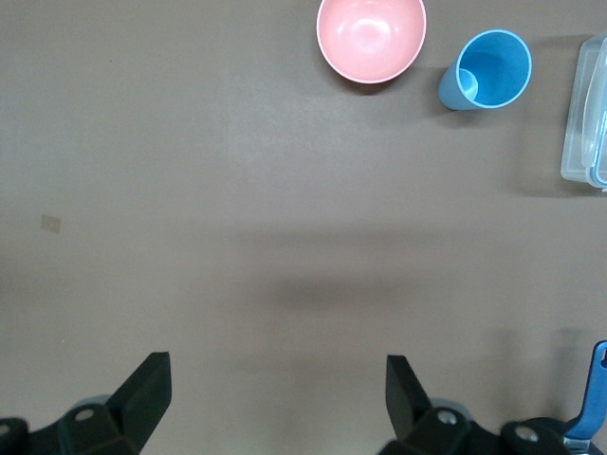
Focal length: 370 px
Prompt: Work out how far the spot at pixel x=413, y=45 is from the camera's viewpoint. Use centimetres. No need to be exact.
Response: 46 centimeters

Prompt: Tell me by how much the spot at pixel x=397, y=327 is farther from the camera than the spot at pixel x=320, y=27. Use centimetres. No need to be exact.
Response: 11 centimeters

Prompt: Along the viewing direction, how far away is the spot at pixel x=85, y=93? Use centimetres. No need to be exact.
Response: 53 centimeters

Prompt: The spot at pixel x=583, y=314 — depth? Use centimetres. No need to be exact.
Response: 56 centimeters

